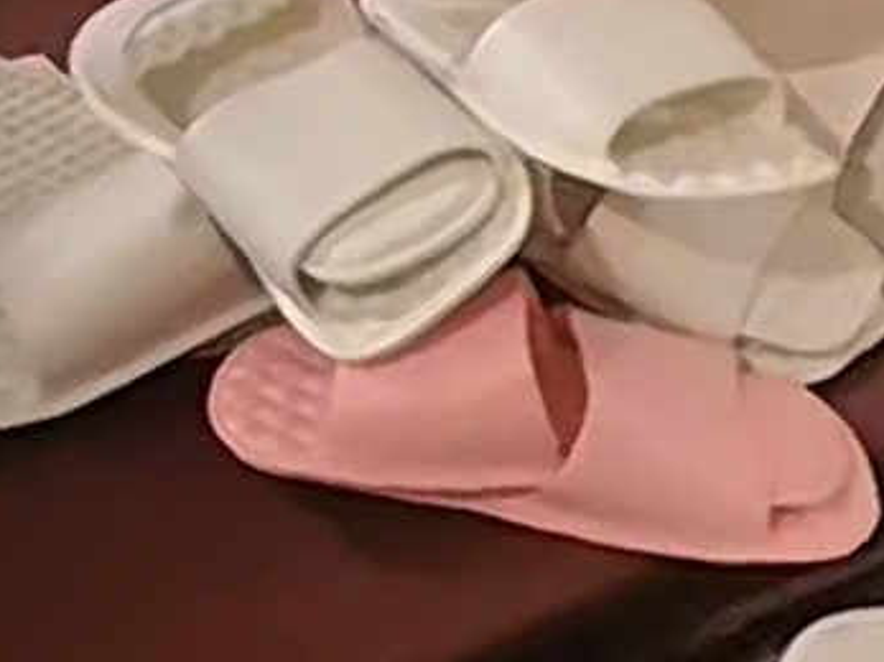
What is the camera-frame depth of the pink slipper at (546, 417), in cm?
66.2
